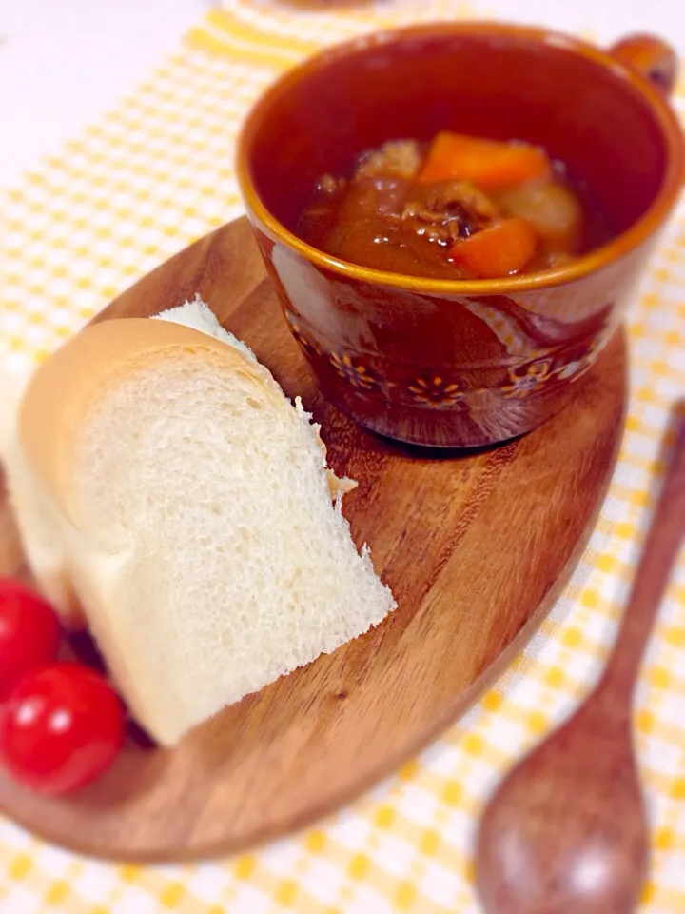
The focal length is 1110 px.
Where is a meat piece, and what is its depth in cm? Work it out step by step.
Pixel: (449, 212)
Edge pixels: (402, 219), (495, 206)
Span in pixels = √((495 − 402)² + (219 − 206)²) = 94 px
Physical span ≈ 2.5 cm
Distance = focal length × physical span ÷ span in pixels = 1110 × 2.5 ÷ 94 = 29.5 cm
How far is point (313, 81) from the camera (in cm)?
30.5
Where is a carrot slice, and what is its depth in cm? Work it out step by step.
Pixel: (482, 161)
Edge pixels: (426, 159), (549, 164)
Span in pixels = √((549 − 426)² + (164 − 159)²) = 123 px
Physical span ≈ 3.6 cm
Distance = focal length × physical span ÷ span in pixels = 1110 × 3.6 ÷ 123 = 32.5 cm
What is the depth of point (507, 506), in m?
0.28
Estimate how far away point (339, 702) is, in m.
0.26
